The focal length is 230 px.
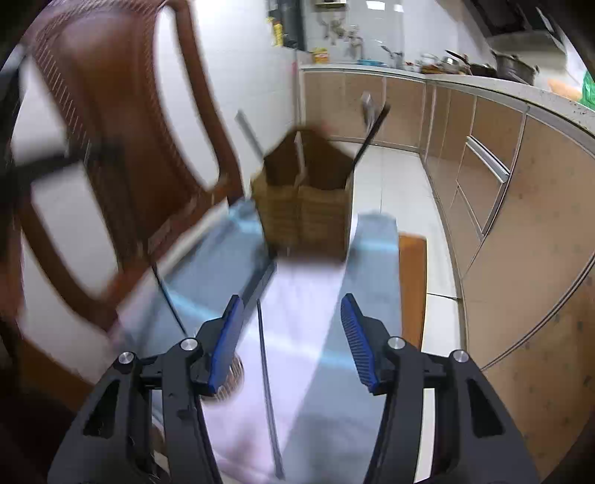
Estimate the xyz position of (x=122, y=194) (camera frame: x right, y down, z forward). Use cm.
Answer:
(-24.3, -6.8, 25.1)

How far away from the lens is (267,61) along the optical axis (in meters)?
1.165

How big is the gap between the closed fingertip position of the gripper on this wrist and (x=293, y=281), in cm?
22.4

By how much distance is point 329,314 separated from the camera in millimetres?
298

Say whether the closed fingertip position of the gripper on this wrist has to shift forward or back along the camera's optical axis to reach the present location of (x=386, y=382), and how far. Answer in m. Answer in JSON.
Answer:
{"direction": "back", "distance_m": 0.069}

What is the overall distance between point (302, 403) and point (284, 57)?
1952mm

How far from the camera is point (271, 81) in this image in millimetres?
1279

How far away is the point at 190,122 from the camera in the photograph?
0.805 metres

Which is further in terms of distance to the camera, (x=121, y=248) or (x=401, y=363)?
(x=121, y=248)

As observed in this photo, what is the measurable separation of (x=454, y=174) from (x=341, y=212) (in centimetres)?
98.6

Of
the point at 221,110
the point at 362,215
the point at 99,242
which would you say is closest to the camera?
the point at 362,215

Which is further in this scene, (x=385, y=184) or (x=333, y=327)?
(x=385, y=184)

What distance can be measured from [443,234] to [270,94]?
1382mm

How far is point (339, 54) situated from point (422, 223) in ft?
6.882

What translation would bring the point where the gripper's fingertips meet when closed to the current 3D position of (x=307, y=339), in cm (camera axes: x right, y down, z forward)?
(1.5, 8.7, 14.4)

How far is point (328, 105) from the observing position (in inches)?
75.18

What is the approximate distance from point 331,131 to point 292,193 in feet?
6.890

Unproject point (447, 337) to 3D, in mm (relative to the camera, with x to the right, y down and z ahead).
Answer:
(543, 336, 629)

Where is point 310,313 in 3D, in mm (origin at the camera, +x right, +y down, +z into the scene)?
(22, 97, 303)

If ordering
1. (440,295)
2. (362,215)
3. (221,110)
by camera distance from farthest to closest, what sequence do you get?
1. (221,110)
2. (440,295)
3. (362,215)

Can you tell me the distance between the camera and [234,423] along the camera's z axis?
191 millimetres

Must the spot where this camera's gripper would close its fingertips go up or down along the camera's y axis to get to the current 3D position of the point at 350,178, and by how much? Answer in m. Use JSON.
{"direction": "up", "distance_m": 0.122}

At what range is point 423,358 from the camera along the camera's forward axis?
64 millimetres

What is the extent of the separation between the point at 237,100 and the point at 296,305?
116.4cm

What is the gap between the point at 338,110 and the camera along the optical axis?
6.270 ft

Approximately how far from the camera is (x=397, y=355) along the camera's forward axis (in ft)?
0.219
